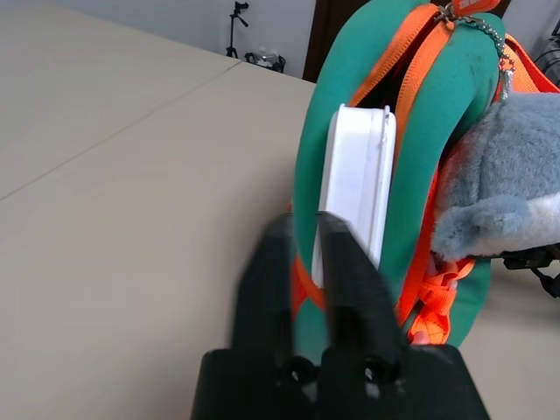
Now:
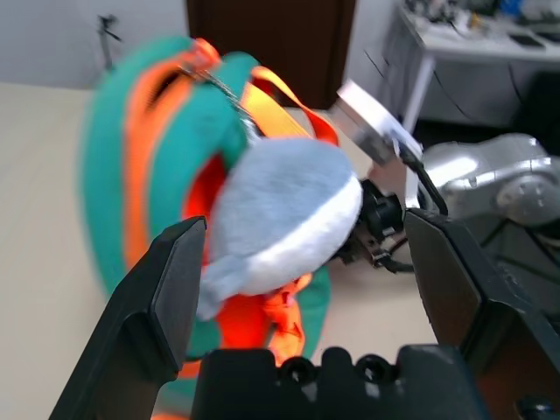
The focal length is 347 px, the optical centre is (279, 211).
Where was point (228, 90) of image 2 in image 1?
[497, 37]
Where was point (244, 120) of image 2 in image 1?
[507, 70]
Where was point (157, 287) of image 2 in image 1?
on the gripper
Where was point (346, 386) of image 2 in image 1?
on the gripper
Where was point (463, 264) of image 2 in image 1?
on the gripper
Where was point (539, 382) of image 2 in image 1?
on the gripper
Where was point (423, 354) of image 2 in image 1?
on the gripper
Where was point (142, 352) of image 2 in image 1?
on the gripper
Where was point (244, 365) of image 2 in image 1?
on the gripper
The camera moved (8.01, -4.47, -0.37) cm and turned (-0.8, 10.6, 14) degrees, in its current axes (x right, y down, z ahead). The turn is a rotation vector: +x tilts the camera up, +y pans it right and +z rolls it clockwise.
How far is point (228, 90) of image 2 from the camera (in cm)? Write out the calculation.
Match in image 1: (497, 37)
Lens distortion: small
With the camera's turn undone = (497, 37) rotated by (0.8, -10.6, -14) degrees = (374, 8)
Disparity in x = 374 - 228 = 146 px
Pixels from centre = 374 - 279 = 95 px
Depth = (focal length · move right - pixels from centre · move ahead) / disparity = (347 · 8.01 - 95 · (-0.37)) / 146 = (2779.47 - (-35.15)) / 146 = 2814.62 / 146 = 19.3 cm
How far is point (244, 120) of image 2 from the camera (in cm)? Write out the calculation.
Match in image 1: (507, 70)
Lens distortion: small
With the camera's turn undone = (507, 70) rotated by (0.8, -10.6, -14) degrees = (389, 37)
Disparity in x = 389 - 244 = 145 px
Pixels from centre = 389 - 279 = 110 px
Depth = (focal length · move right - pixels from centre · move ahead) / disparity = (347 · 8.01 - 110 · (-0.37)) / 145 = (2779.47 - (-40.7)) / 145 = 2820.17 / 145 = 19.4 cm
